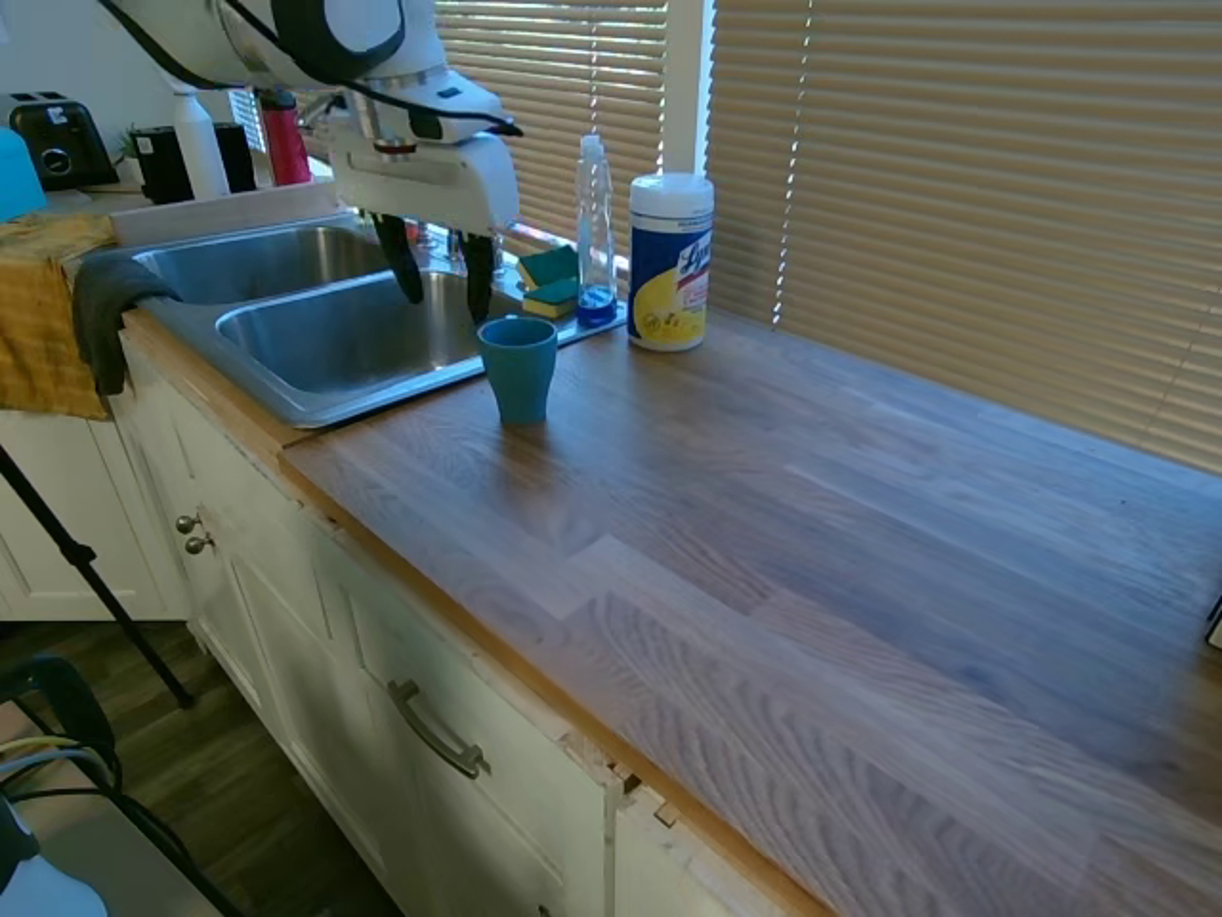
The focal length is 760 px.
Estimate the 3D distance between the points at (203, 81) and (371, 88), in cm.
11.7
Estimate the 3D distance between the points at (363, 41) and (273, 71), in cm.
6.3
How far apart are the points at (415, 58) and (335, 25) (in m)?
0.097
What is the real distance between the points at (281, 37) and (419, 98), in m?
0.119
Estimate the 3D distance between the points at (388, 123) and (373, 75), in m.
0.034
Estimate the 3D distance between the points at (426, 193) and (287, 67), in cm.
15.9
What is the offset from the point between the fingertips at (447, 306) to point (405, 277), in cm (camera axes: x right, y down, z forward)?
-4.0, -2.7, -0.4
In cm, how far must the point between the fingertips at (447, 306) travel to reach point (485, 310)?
4.9
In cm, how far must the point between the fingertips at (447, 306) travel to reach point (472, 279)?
7.0
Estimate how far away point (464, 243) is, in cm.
66.0
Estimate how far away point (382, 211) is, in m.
0.699
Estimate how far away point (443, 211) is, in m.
0.641
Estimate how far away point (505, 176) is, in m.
0.612
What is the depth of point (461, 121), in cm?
57.2
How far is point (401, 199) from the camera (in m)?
0.664
